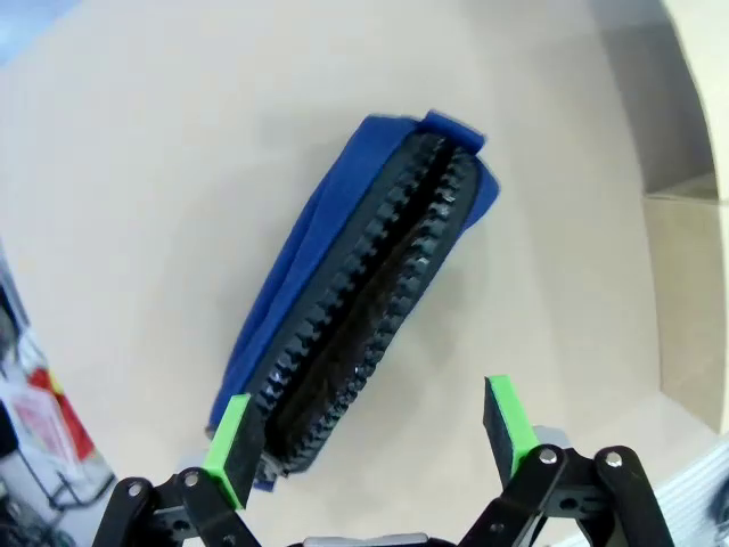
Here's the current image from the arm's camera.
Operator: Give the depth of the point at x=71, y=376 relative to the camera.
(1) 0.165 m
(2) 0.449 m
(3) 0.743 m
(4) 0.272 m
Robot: 4
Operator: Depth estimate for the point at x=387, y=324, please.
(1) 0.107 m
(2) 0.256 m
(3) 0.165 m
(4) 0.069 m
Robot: 3
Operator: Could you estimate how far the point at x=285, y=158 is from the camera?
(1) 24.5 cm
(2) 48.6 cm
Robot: 1
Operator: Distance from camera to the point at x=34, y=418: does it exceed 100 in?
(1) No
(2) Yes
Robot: 1
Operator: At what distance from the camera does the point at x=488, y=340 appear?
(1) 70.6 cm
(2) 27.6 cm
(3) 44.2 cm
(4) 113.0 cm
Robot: 2
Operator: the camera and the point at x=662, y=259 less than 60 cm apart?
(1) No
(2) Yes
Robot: 2
